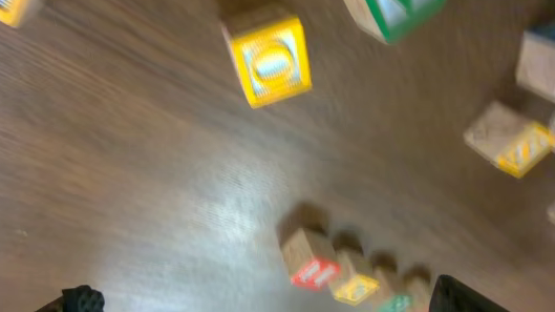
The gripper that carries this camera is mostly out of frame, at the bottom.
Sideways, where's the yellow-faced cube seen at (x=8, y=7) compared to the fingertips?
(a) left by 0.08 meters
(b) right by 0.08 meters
(a)
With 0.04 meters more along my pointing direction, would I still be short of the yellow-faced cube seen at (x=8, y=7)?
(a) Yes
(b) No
(a)
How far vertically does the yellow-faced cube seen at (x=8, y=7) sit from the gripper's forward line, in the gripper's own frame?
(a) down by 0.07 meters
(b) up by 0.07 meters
(b)
